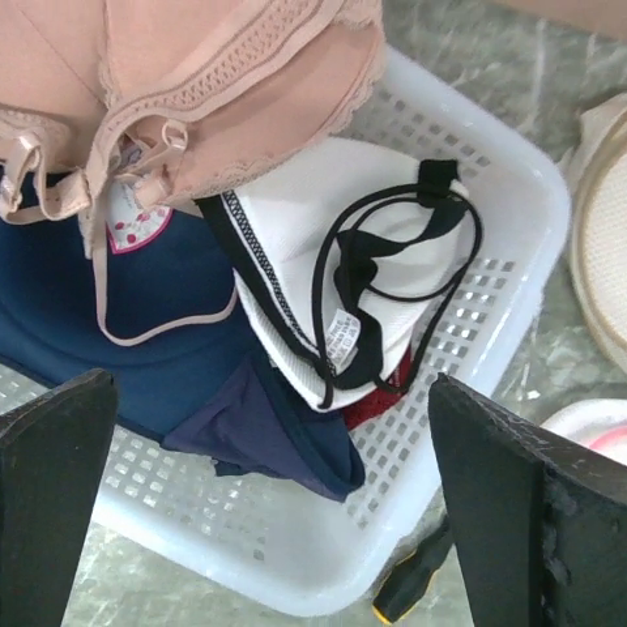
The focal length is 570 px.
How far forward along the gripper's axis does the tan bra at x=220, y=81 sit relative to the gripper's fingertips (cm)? 14.9
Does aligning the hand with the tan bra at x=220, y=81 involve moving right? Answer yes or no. No
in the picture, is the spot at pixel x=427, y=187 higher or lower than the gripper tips Higher
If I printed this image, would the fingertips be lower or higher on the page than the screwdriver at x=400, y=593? Higher
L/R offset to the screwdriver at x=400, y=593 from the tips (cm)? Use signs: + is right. 7.6
